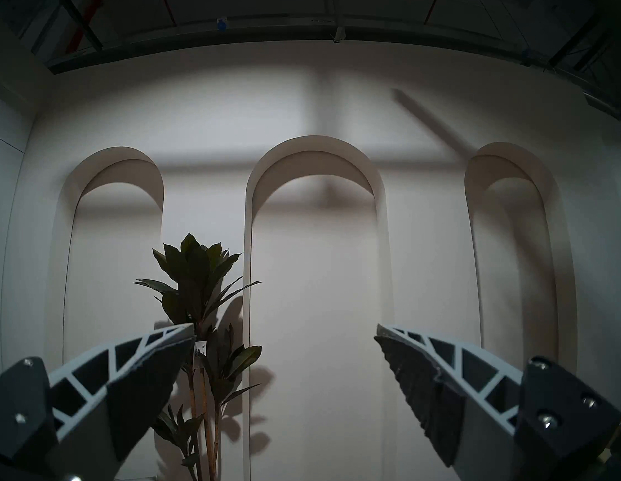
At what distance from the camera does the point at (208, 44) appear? Roughly 1.777 m.
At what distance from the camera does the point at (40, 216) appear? Roughly 1.421 m.
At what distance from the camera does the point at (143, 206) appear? Roughly 1.653 m.
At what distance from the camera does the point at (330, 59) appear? Roughly 1.758 m.
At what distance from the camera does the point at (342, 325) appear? Roughly 1.575 m.
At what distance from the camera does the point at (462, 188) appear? Roughly 1.595 m.
